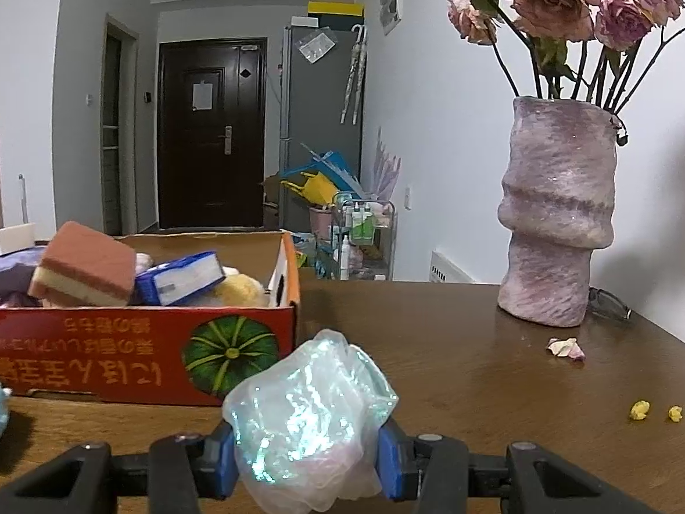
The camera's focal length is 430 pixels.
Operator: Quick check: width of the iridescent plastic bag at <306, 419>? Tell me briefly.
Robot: Approximately 5.2cm.
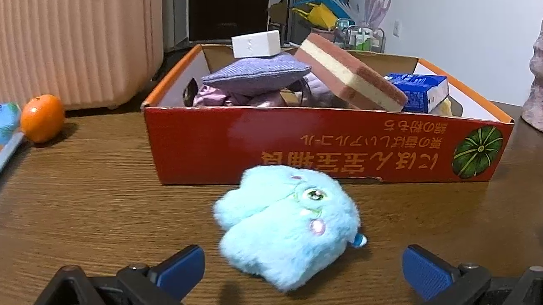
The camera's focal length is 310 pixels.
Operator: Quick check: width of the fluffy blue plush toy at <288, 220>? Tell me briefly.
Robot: Approximately 8.3cm.
